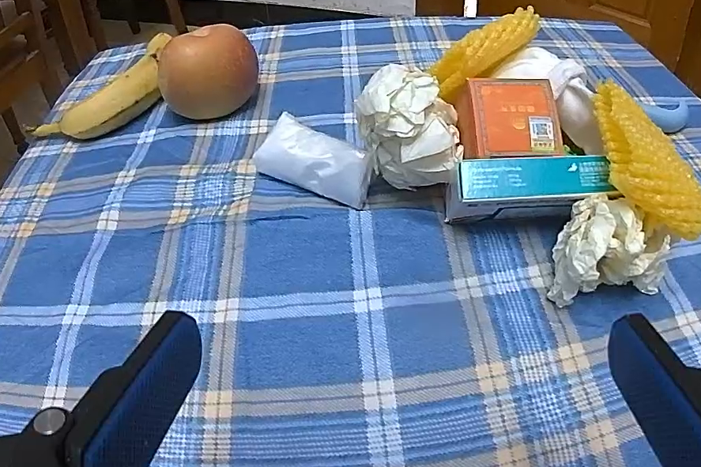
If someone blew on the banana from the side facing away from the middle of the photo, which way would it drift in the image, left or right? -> right
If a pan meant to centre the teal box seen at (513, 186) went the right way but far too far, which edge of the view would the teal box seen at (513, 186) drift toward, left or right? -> left
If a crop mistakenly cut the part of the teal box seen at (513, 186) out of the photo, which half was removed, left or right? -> right
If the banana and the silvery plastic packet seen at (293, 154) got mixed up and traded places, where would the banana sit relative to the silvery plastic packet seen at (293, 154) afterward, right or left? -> right
